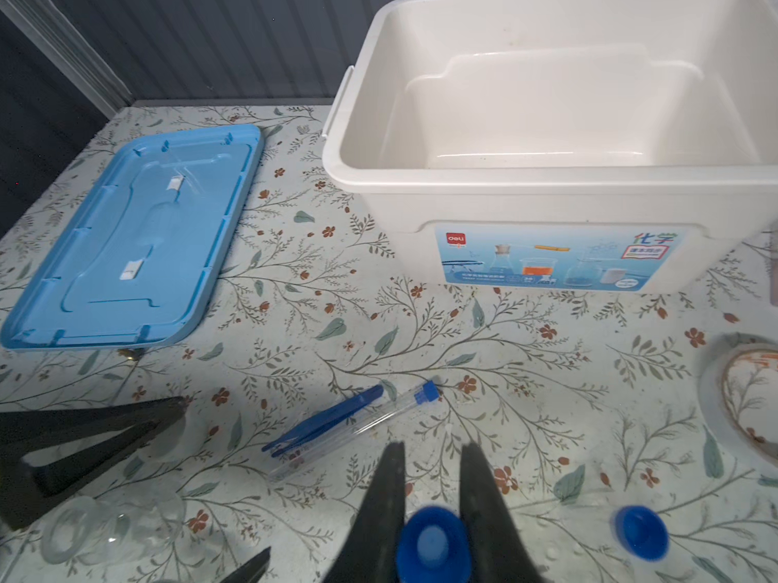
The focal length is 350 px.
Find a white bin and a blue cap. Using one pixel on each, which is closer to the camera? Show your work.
White bin: pixel (599, 124), depth ~ 40.1 cm
Blue cap: pixel (434, 551), depth ~ 6.3 cm
Depths: 6.3 < 40.1
Closer to the camera: blue cap
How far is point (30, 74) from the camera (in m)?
0.563
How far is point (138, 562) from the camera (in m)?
0.282
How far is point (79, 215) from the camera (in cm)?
48.9
